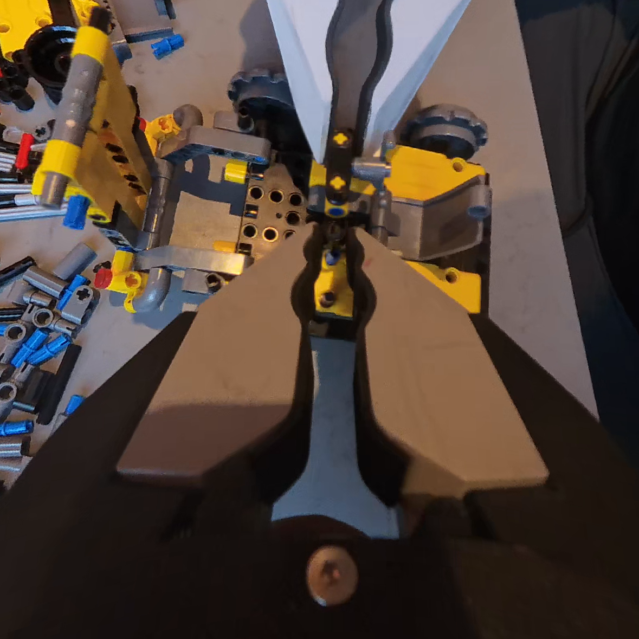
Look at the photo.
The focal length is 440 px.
Of the two, the spot at [479, 94] and the spot at [75, 272], the one nearest the camera is the spot at [75, 272].
The depth of the spot at [186, 289] is 16.2 centimetres.
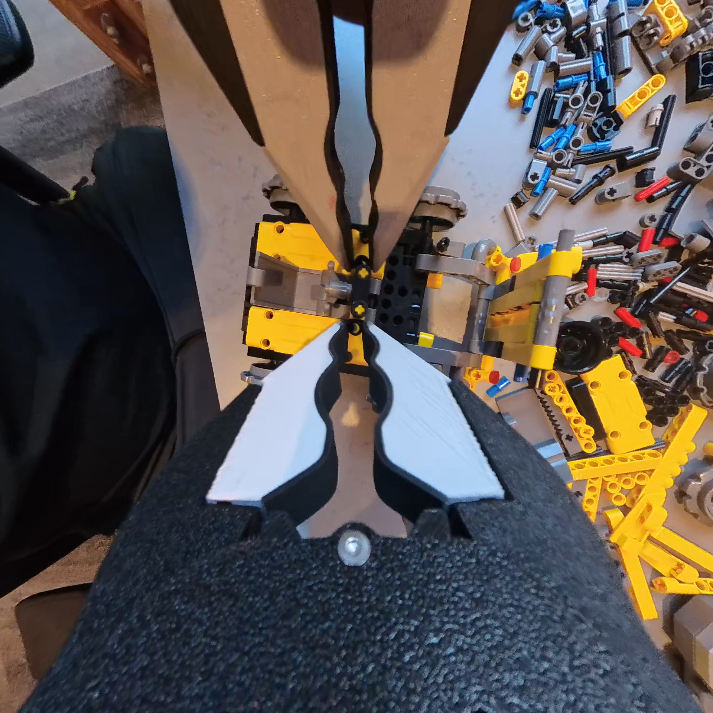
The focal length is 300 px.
Of the two, the spot at [681, 250] and the spot at [437, 391], the one nearest the camera is the spot at [437, 391].
The depth of the spot at [63, 690] is 4.0 centimetres.
